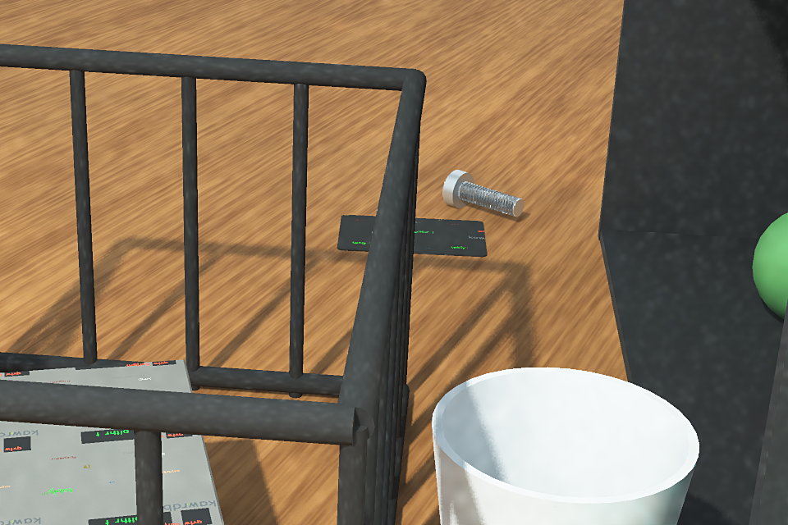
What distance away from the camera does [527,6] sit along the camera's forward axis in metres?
1.388

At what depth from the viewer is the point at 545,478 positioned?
480mm

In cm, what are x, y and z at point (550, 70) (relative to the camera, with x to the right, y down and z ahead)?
(13.1, -16.1, 116.8)

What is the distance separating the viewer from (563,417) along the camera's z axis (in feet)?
1.556

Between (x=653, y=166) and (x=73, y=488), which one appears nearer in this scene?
(x=73, y=488)

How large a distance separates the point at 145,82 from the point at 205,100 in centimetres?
6.6

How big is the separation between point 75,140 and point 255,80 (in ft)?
0.273

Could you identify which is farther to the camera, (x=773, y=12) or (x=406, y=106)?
(x=773, y=12)

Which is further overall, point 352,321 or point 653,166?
point 653,166

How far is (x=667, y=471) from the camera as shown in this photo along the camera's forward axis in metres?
0.448

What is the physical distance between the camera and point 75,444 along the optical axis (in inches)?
18.23

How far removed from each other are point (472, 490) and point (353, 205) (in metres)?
0.464

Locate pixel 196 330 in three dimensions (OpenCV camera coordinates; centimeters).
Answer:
(-8.9, 3.1, 62.5)

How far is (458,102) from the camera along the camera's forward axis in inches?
42.27

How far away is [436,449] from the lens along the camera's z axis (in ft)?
1.403

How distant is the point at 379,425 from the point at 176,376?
11.7 cm

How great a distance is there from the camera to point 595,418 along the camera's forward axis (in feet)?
1.545

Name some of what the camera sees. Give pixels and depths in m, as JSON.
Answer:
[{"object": "card", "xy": [426, 235], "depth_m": 0.819}]
